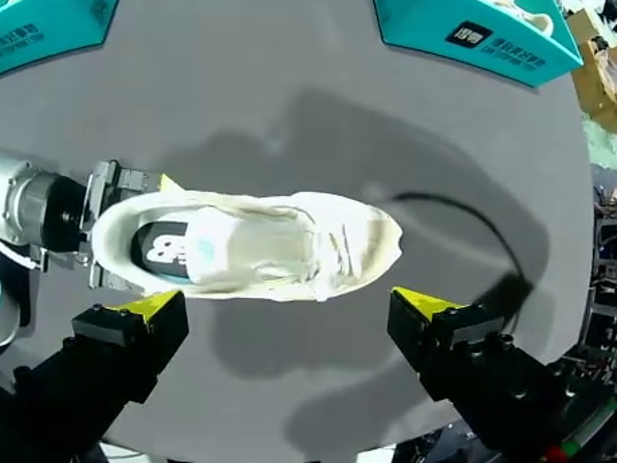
Query: Could you work out the distance between pixel (278, 393) and pixel (321, 391)? (in cm)
Result: 5.4 centimetres
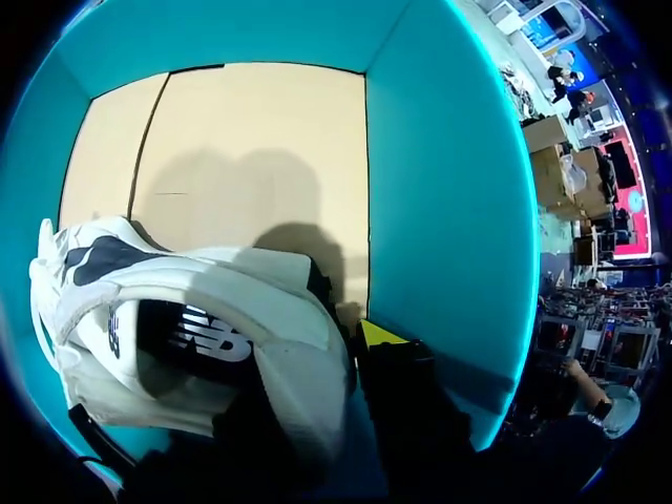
Query: Could you work out the distance between pixel (225, 185) and pixel (489, 126)? (in cm)
Result: 16.9 centimetres
